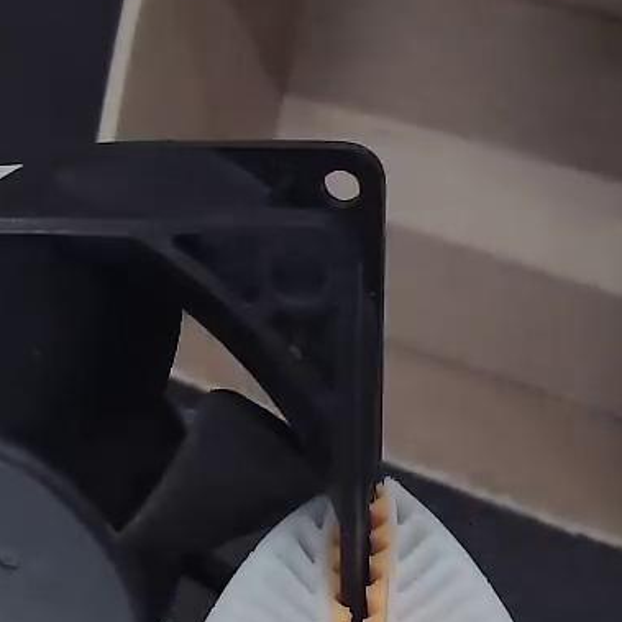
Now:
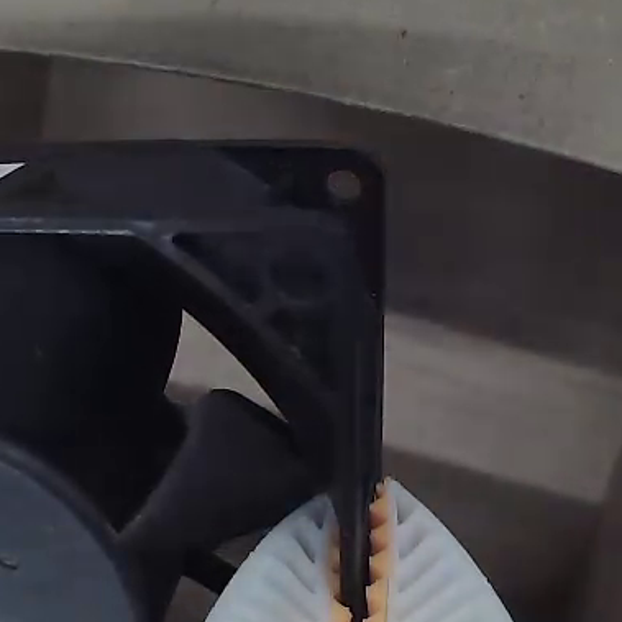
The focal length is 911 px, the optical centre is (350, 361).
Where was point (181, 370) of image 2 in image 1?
[395, 214]
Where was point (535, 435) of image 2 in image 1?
out of view
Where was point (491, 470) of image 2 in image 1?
out of view
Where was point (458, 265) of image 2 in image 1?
[609, 133]
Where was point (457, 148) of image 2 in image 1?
[607, 50]
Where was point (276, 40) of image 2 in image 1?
out of view
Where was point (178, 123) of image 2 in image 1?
[404, 27]
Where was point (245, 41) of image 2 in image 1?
out of view
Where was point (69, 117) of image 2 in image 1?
[318, 20]
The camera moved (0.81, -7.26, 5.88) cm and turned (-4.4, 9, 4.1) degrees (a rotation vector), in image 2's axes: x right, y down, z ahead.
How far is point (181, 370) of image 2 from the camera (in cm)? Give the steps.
Same point in image 1: (395, 214)
Lens distortion: small
Without the rotation = (395, 214) rotated by (4.4, -9, -4.1) degrees = (238, 142)
Shift in y = 142 − 370 = -228 px
Pixels from centre = 142 − 361 = -219 px
Depth = (focal length × move down − pixels from centre × move ahead) ÷ shift = (911 × (-7.26) − (-219) × 5.88) ÷ (-228) = (-6613.86 − (-1287.72)) ÷ (-228) = -5326.14 ÷ (-228) = 23.4 cm
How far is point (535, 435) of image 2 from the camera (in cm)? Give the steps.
Same point in image 1: out of view, so can't triangulate
Estimated depth ≈ 21.4 cm
